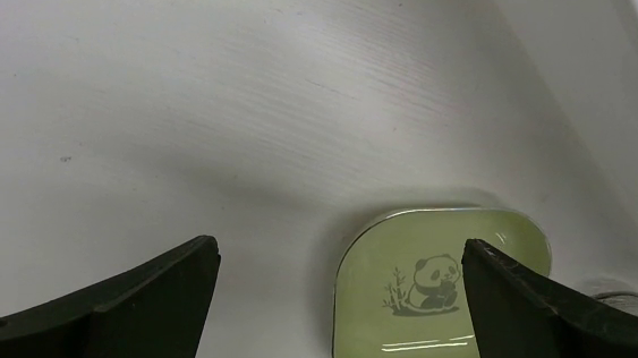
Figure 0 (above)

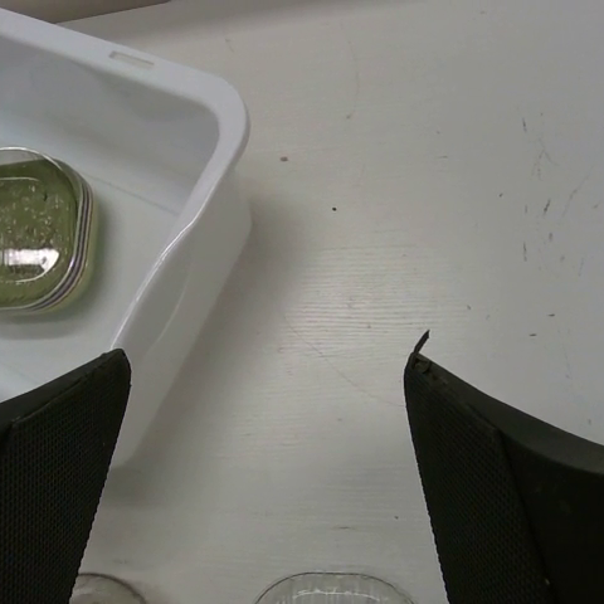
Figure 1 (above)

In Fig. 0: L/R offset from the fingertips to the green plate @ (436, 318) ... Right by 6.6 cm.
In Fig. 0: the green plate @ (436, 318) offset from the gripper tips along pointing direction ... 5.7 cm.
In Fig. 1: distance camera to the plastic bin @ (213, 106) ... 31.9 cm.
